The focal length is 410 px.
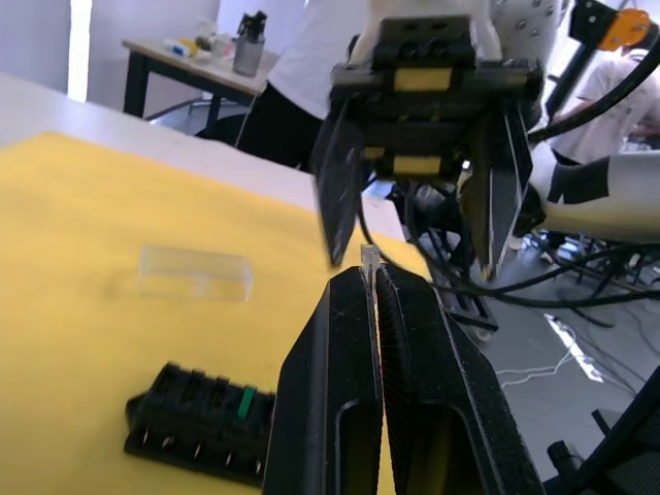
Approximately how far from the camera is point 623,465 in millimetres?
452

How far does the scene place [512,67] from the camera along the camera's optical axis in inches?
5.28

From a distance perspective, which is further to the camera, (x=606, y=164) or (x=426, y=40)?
(x=606, y=164)

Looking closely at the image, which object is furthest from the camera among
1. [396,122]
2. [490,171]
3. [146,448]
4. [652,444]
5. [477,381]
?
[652,444]

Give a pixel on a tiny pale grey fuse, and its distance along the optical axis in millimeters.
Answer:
[369, 255], 102 millimeters

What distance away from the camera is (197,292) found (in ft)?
1.108

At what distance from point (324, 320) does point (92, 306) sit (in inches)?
11.23

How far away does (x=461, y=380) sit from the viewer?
0.060m

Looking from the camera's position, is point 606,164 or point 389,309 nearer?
point 389,309

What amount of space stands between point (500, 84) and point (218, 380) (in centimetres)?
20.5

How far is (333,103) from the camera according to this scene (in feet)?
0.513

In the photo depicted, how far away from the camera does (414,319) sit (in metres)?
0.069

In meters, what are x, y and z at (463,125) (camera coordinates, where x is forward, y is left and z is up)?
(0.146, -0.049, 0.043)

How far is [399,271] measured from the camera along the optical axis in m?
0.085

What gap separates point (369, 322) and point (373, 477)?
0.078 feet

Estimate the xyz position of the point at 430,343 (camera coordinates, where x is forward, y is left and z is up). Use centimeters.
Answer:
(6.5, -1.7, -1.6)

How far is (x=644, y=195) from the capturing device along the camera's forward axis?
0.990 ft

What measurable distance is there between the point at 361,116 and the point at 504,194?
0.063 metres
